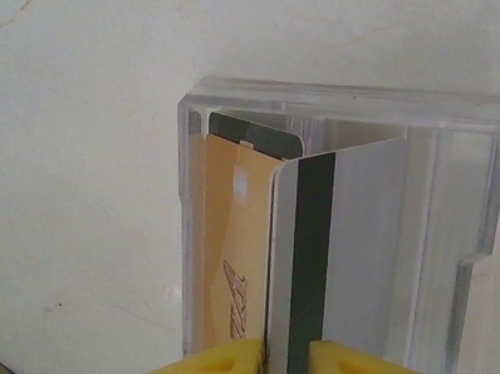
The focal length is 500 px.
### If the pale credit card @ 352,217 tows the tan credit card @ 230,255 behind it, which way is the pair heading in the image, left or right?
Right.

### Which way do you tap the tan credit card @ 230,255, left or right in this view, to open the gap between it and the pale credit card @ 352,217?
Left.

